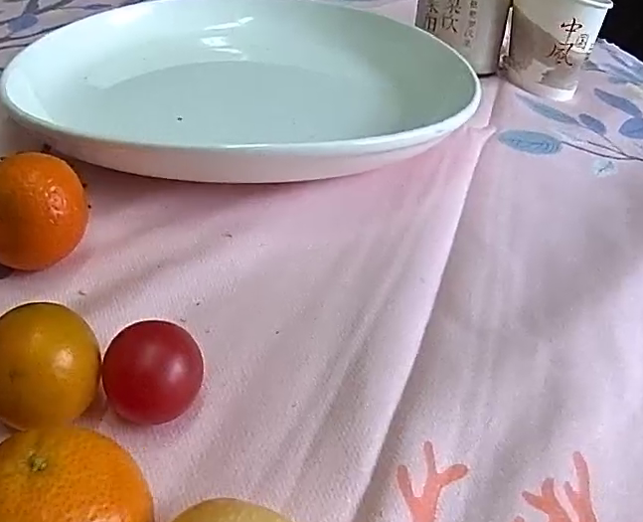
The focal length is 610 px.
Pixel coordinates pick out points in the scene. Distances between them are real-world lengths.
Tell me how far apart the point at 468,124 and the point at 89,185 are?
0.693 feet

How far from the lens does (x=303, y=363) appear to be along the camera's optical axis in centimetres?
19.3

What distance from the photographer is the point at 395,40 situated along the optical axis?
0.388 metres

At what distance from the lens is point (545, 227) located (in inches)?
10.66

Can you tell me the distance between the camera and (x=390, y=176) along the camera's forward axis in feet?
0.952

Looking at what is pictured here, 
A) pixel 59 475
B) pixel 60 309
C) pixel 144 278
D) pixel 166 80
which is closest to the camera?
pixel 59 475

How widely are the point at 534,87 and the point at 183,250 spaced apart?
302 millimetres

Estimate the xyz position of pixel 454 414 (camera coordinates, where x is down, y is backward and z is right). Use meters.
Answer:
(0.045, -0.181, 0.041)

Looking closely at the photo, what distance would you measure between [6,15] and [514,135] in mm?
455

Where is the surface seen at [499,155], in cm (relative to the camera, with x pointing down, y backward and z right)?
(-6.1, -32.3, 9.6)

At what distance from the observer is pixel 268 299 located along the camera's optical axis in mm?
215

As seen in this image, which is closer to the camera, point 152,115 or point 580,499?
point 580,499

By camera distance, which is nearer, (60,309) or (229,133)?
(60,309)

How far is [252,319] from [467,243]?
0.332ft

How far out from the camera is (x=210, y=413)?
0.174 metres

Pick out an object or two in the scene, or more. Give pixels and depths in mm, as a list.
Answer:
- large orange [57, 520]: 108 mm
- drink can [464, 5]: 392 mm
- round table [621, 366]: 205 mm
- plate [239, 87]: 352 mm
- paper cup [557, 30]: 377 mm

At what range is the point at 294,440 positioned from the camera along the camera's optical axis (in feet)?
0.550

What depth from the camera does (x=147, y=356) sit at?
0.525 ft
